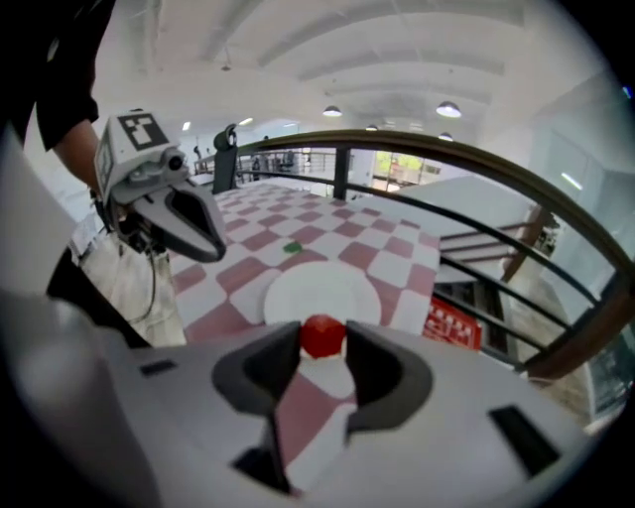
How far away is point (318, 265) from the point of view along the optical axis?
9.84 inches

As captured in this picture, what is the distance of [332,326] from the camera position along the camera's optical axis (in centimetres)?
10.0

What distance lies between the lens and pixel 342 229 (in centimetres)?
38.5

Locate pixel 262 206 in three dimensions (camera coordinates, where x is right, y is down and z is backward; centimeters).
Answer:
(-21.5, -16.5, -52.7)

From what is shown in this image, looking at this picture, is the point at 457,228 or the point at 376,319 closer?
the point at 376,319

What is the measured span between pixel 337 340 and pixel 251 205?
1.889 feet

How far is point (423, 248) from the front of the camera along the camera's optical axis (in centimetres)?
32.6

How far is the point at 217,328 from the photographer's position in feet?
0.521

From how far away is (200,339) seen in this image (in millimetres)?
142

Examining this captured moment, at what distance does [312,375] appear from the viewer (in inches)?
5.05

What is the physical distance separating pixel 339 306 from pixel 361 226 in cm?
26.8

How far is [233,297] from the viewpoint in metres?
0.202

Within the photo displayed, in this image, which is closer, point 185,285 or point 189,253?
point 189,253

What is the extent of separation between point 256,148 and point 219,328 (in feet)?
3.784

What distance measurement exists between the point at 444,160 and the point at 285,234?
1.788ft

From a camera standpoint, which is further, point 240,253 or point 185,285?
point 240,253

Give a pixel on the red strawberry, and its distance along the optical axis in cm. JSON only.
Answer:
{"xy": [321, 335], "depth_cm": 9.6}

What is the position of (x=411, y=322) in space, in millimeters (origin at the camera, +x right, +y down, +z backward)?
(125, 99, -175)
